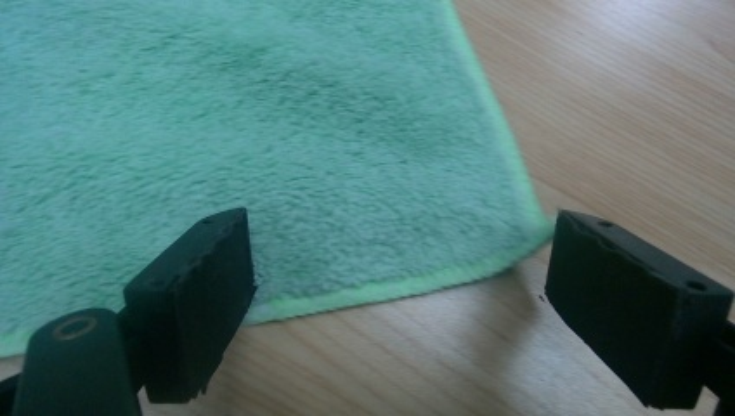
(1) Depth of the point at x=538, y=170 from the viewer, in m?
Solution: 0.124 meters
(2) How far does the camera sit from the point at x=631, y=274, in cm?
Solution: 6.6 centimeters
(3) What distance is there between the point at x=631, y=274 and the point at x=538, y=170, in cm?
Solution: 6.3 centimeters
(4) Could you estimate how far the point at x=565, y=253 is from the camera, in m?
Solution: 0.083 meters
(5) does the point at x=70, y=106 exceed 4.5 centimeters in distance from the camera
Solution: Yes
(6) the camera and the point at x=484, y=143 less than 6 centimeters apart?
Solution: No
